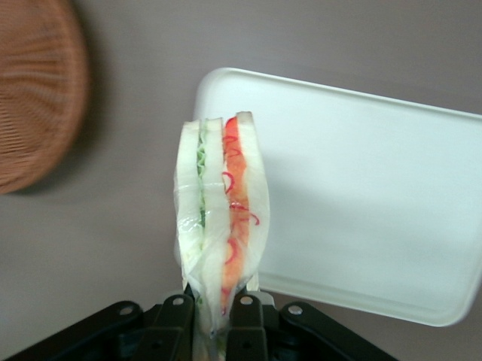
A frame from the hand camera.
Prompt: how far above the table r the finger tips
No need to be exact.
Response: I'd estimate 21 cm.

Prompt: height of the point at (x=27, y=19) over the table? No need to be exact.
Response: Its height is 2 cm.

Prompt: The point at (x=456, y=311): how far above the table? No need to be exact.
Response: Its height is 0 cm.

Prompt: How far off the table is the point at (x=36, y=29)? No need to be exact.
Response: Its height is 2 cm.

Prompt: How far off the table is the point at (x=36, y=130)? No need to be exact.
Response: Its height is 2 cm.

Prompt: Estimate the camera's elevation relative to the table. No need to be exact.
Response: It's 36 cm up.

